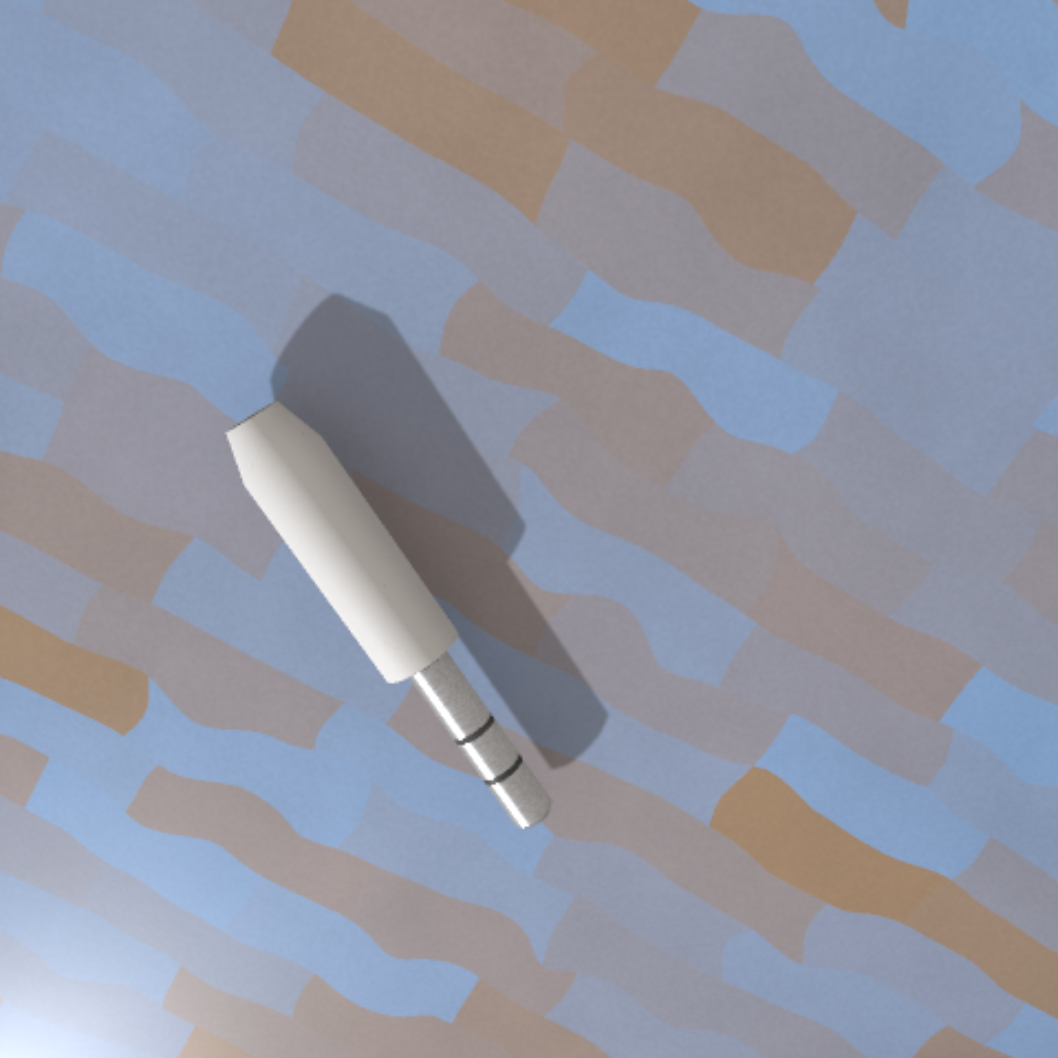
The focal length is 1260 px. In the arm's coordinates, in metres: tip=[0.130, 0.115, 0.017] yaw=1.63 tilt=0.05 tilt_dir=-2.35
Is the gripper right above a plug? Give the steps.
Plug: at (375, 591)
Where the gripper would land: (590, 688)
Error right in the picture ≈ -0.028 m
Error up in the picture ≈ 0.020 m
Picture right, in the arm's axes = (cos(yaw), sin(yaw)) = (cos(1.63), sin(1.63)) = (-0.059, 0.998)
Picture up, in the arm's axes = (-sin(yaw), cos(yaw)) = (-0.998, -0.059)
Move = error right * picture right + error up * picture up = -0.028 * (-0.059, 0.998) + 0.020 * (-0.998, -0.059) = (-0.018, -0.029) m
New position = tip + move = (0.130, 0.115) + (-0.018, -0.029) = (0.112, 0.086) m
Distance to move = sqrt((-0.018)^2 + (-0.029)^2) = 0.034 m
Lined up (within 0.02 m)? 0.034 >= 0.02, so no
